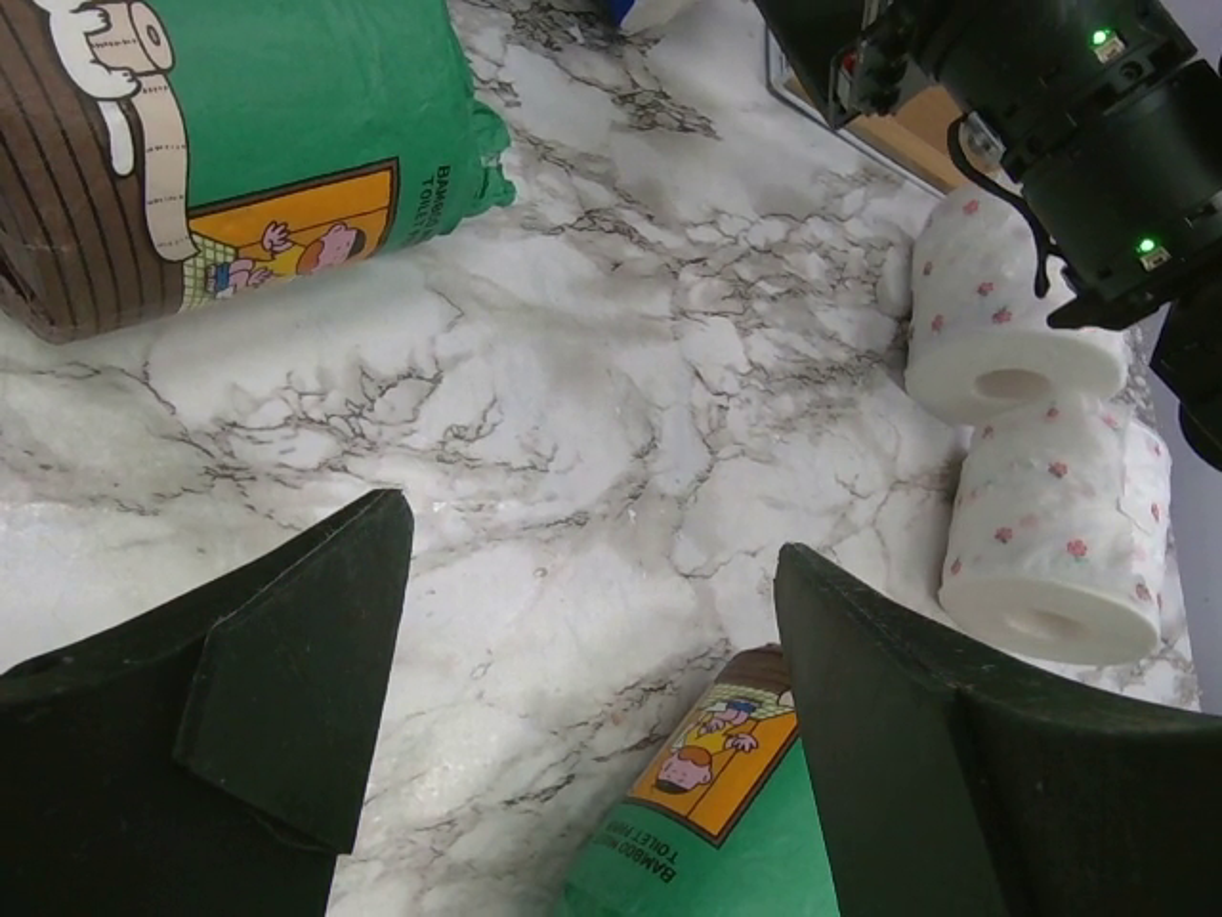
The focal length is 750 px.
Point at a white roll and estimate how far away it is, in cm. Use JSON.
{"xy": [1054, 572], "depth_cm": 37.6}
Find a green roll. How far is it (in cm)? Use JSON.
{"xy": [715, 835], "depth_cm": 23.0}
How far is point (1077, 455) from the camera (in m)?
0.40
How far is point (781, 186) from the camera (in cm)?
42.0
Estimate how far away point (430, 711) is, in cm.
26.0
